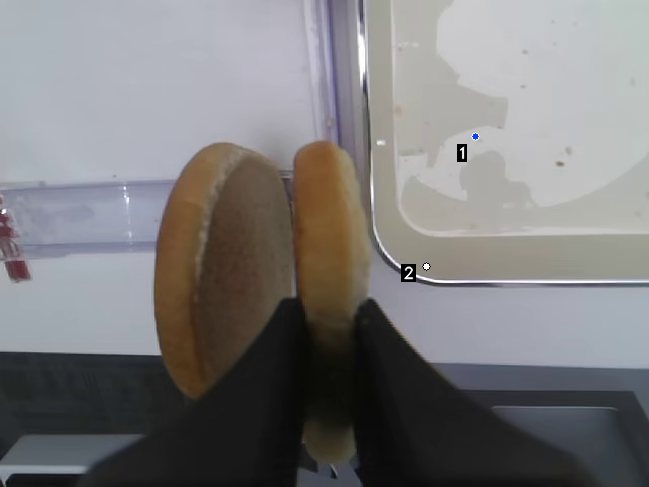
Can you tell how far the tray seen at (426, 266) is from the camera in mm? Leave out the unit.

207

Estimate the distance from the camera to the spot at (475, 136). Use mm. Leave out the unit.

200

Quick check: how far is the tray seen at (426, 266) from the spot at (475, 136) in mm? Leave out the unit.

56

